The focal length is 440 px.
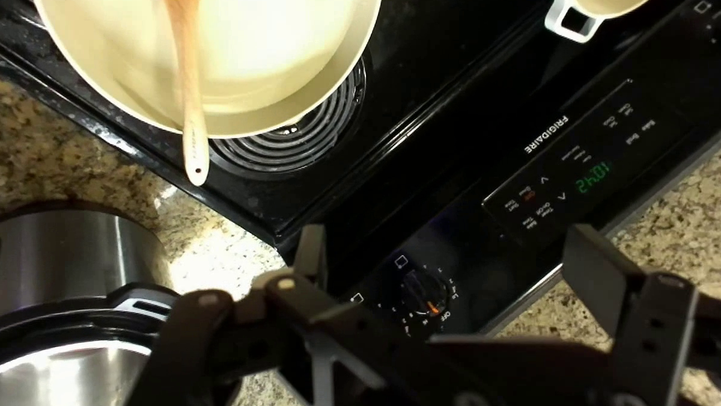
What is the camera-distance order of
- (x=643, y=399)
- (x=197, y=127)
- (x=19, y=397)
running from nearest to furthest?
(x=643, y=399), (x=197, y=127), (x=19, y=397)

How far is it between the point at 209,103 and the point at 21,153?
215mm

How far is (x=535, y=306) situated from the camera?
0.562 m

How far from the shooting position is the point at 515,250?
19.98 inches

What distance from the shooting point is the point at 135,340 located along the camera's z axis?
438 mm

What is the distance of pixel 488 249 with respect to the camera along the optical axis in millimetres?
516

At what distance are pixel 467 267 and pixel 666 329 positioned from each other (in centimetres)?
43.6

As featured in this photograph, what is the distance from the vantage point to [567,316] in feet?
1.830

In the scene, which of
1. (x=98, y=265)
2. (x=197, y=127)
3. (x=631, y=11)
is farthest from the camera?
(x=631, y=11)

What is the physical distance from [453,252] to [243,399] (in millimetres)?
417

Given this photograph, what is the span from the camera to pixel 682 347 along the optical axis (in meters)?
0.085

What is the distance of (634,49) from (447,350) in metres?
0.590

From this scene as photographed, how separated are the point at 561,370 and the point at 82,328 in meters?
0.442

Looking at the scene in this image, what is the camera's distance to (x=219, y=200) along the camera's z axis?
56.3cm

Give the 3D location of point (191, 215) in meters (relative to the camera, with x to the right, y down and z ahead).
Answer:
(-0.240, 0.018, 0.632)

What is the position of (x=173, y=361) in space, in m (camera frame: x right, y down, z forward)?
(-0.037, 0.032, 0.088)

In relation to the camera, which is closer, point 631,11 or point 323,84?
point 323,84

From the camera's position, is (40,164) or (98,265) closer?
(98,265)

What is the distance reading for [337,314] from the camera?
3.77 inches

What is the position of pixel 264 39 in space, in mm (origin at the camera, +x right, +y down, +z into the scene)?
(-100, -168, 455)

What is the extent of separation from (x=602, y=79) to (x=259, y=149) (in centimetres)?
42.9

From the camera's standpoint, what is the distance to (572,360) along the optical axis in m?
0.090
